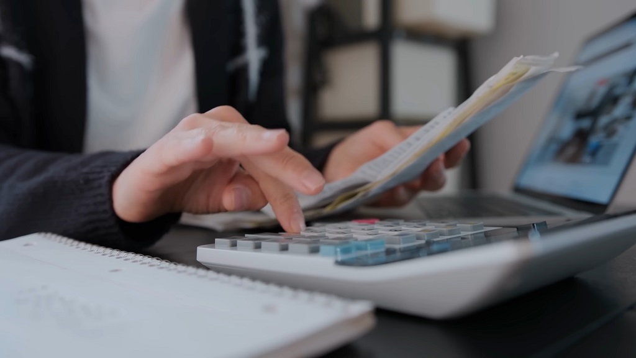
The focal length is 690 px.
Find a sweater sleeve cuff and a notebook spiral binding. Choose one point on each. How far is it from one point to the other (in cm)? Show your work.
Sweater sleeve cuff: at (107, 211), depth ≈ 49.7 cm
Notebook spiral binding: at (202, 273), depth ≈ 33.7 cm
Gap across the image ≈ 9.8 cm
Depth gap = 49.7 - 33.7 = 16.0 cm
Straight-line distance = √(gap across the image² + depth gap²) = √(9.8² + 16.0²) = 18.8 cm
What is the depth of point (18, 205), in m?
0.524
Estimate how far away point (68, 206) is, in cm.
51.3
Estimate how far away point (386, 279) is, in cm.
31.1
